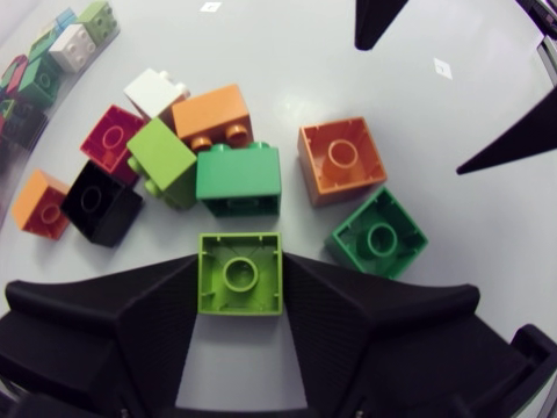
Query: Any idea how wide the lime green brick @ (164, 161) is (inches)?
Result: 1.0 inches.
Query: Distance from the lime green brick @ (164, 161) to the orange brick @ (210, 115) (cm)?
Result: 2.8 centimeters.
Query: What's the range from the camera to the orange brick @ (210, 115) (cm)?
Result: 10.8 centimeters.
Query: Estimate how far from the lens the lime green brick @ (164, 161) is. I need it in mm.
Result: 104 millimeters.
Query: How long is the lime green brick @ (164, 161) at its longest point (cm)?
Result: 4.1 centimeters.
